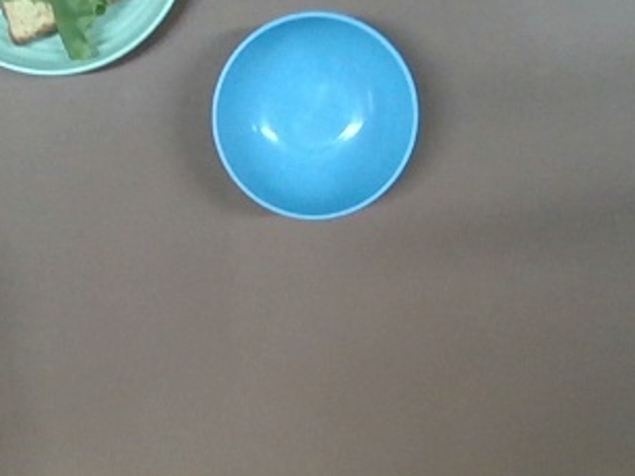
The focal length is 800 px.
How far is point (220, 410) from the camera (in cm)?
64.6
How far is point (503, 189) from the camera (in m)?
0.59
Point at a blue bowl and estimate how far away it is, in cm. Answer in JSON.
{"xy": [317, 106], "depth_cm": 56.2}
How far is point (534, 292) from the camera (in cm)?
61.1
